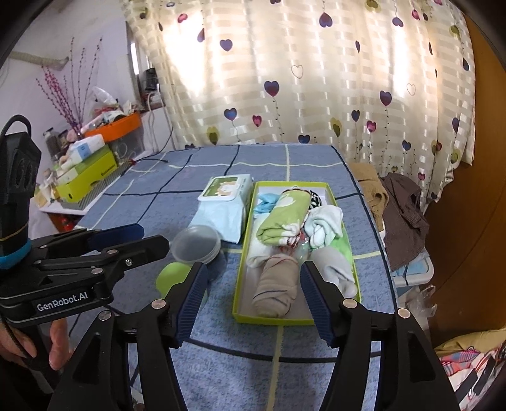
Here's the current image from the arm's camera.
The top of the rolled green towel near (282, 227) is 8.0 cm above the tabletop.
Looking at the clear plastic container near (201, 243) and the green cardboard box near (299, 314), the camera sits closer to the green cardboard box.
